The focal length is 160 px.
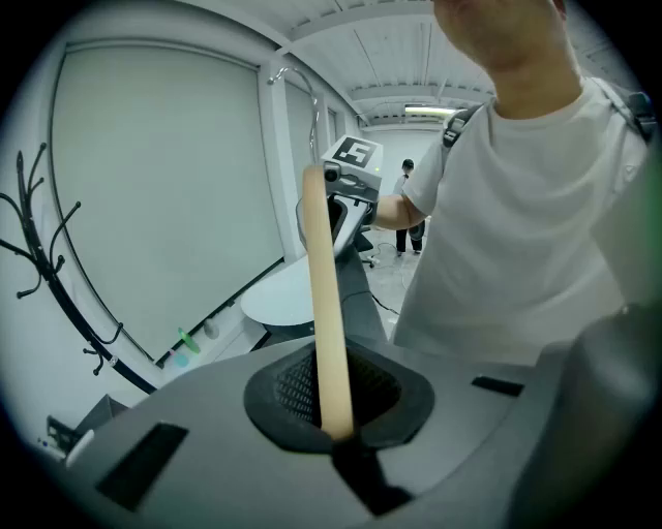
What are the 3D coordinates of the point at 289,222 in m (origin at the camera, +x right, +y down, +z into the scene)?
(-0.457, -0.431, 1.607)

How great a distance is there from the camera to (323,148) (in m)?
2.03

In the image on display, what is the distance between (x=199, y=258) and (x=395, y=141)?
4870 millimetres

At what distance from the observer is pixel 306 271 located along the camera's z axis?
1641 mm

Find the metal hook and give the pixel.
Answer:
(314, 107)

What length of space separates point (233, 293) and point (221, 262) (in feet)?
1.00

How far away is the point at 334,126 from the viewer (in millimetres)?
2479

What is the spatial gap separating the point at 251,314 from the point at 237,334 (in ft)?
1.34

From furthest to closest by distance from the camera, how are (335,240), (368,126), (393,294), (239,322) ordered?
(368,126) > (393,294) > (239,322) > (335,240)

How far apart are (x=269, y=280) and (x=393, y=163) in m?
4.35

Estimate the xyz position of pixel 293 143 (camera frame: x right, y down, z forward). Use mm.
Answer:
(-466, -1447, 1581)

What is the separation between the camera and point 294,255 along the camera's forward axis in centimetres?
180.8

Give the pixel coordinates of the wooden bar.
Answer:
(324, 310)

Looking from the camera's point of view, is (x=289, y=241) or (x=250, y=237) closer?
(x=250, y=237)

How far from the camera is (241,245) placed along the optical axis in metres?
1.28

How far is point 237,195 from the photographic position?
1149mm

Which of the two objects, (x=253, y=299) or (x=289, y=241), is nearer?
(x=253, y=299)

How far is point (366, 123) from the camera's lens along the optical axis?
3.22 meters

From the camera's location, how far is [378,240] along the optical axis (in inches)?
130.14
